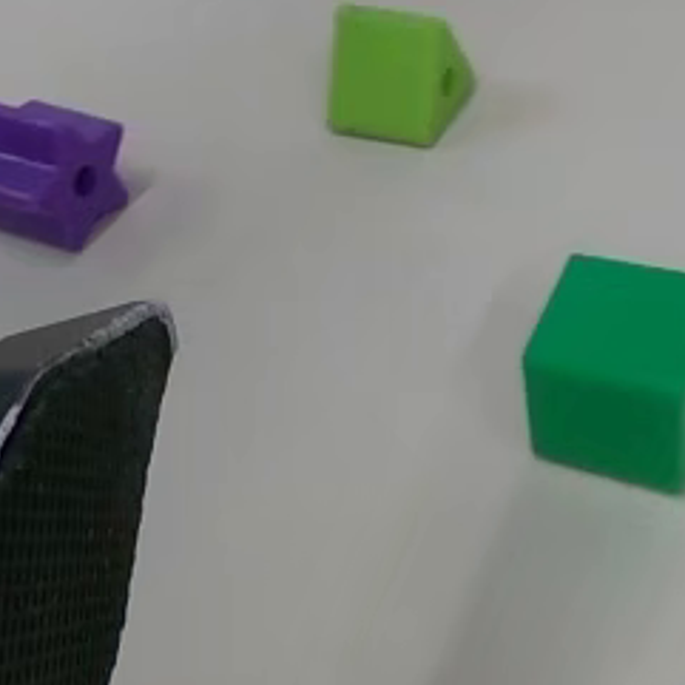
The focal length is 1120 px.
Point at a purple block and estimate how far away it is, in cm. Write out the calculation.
Pixel: (38, 163)
Endpoints: (22, 233), (58, 108)
Span in pixels = sqrt((58 - 22)^2 + (233 - 108)^2) = 130 px
True span: about 3.1 cm
Depth = focal length * true span / span in pixels = 1120 * 3.1 / 130 = 26.7 cm
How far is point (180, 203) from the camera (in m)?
0.27
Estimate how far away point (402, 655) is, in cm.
17.5
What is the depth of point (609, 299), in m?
0.19
